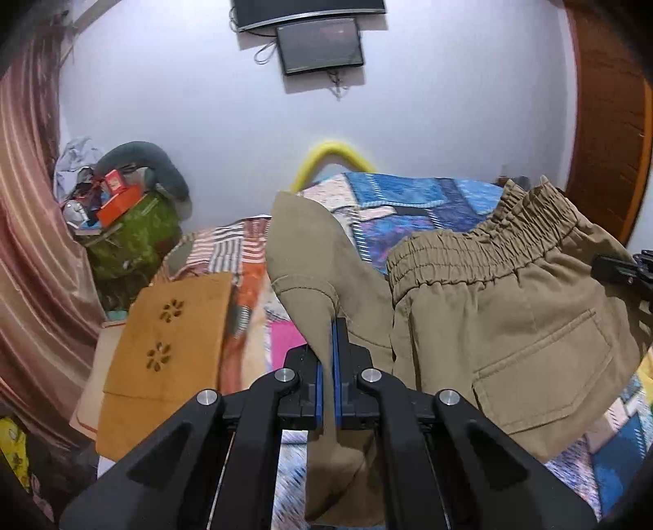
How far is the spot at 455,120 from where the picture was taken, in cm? Roughly 118.5 centimeters from the viewpoint.
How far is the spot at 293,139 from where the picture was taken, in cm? It's 119.6 centimeters away.
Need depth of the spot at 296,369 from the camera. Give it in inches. It's about 3.3 inches away.
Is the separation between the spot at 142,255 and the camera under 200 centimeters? Yes.
